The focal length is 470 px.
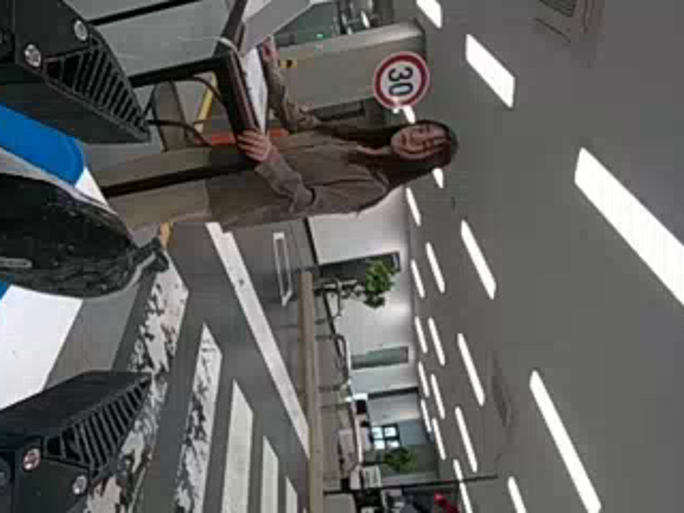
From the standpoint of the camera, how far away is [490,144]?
16.732 feet

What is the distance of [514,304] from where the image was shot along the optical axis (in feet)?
16.688

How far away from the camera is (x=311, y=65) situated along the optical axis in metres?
6.348

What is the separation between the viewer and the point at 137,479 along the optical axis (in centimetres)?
210.2

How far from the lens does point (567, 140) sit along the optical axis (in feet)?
11.133

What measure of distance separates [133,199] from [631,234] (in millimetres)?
2608

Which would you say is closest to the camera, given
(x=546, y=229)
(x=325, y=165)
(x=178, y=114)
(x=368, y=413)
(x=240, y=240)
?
(x=325, y=165)

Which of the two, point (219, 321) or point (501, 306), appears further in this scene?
point (501, 306)

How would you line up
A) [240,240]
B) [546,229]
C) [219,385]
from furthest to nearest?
[240,240] > [546,229] > [219,385]

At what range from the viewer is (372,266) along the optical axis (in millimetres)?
9966

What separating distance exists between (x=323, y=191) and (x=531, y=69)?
10.016ft

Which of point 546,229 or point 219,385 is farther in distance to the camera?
point 546,229

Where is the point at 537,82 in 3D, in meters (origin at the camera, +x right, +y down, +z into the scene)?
(1.545, -1.383, 3.757)

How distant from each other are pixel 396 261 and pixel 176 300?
7497 mm

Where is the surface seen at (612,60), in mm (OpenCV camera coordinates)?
(1532, -1112, 2711)

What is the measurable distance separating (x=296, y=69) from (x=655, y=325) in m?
5.263

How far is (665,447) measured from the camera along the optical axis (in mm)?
2749

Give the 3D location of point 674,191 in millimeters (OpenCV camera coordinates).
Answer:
(1625, -320, 2361)

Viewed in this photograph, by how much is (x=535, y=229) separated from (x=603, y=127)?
4.700 ft

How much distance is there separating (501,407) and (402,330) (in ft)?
13.942

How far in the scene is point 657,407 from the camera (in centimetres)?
276.4

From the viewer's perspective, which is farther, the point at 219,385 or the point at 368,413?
the point at 368,413

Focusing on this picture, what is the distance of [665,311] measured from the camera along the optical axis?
256.5 centimetres
